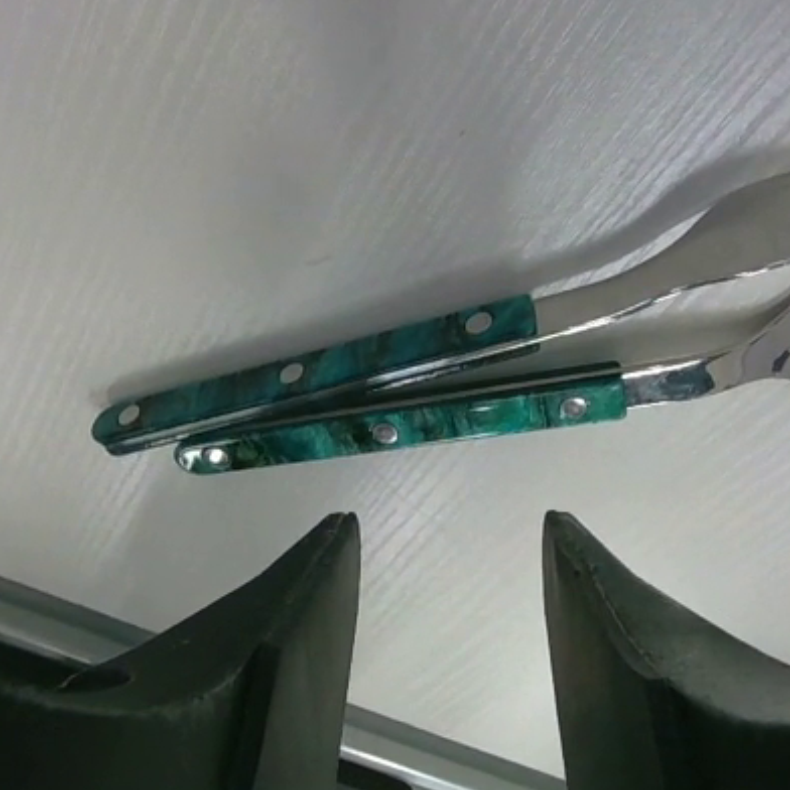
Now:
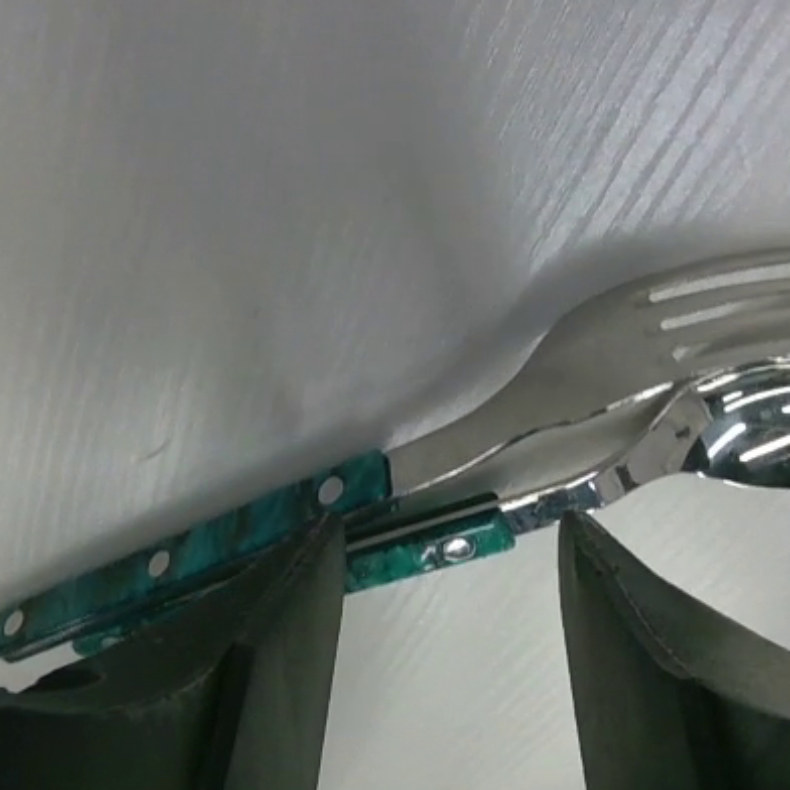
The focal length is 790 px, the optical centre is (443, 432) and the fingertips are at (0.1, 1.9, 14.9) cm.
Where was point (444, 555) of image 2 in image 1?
[560, 413]
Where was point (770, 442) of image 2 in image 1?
out of view
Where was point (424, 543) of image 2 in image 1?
[545, 397]
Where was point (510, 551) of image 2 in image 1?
[621, 420]
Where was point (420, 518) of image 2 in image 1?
[543, 375]
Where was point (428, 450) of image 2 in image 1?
[575, 301]
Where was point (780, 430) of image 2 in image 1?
out of view
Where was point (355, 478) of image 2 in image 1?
[504, 315]
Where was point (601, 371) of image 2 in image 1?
[761, 242]
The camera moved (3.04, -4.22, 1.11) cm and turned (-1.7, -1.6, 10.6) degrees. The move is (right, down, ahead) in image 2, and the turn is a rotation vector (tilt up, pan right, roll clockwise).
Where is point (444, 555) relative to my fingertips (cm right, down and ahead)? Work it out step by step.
In image 1: (560, 413)
Lens distortion: small
Corrected for the turn = (560, 413) rotated by (1.7, 1.6, -10.6) degrees = (575, 366)
Shift in y = 366 − 555 = -189 px
Pixels from centre = 366 − 432 = -66 px
Depth = (focal length × move down − pixels from centre × move ahead) / shift = (790 × (-4.22) − (-66) × 1.11) / (-189) = (-3333.8 − (-73.26)) / (-189) = -3260.54 / (-189) = 17.3 cm
Right of the camera = (x − centre x) × depth / focal length = (444 − 443) × 17.3 / 790 = 0.0 cm
Down from the camera = (y − centre y) × depth / focal length = (555 − 432) × 17.3 / 790 = 2.7 cm
From the fingertips = (right, down, depth) − fingertips = (0.0, 2.7, 17.3) − (0.1, 1.9, 14.9) = (-0.1, 0.8, 2.4) cm
Between the fingers? no
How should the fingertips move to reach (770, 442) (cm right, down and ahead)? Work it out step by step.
In image 1: out of view, so can't triangulate
Depth by eye ≈ 14.9 cm
Right of the camera = (x − centre x) × depth / focal length = (770 − 443) × 14.9 / 790 = 6.2 cm
Down from the camera = (y − centre y) × depth / focal length = (442 − 432) × 14.9 / 790 = 0.2 cm
From the fingertips = (right, down, depth) − fingertips = (6.2, 0.2, 14.9) − (0.1, 1.9, 14.9) = (6.1, -1.7, 0.0) cm
Between the fingers? no
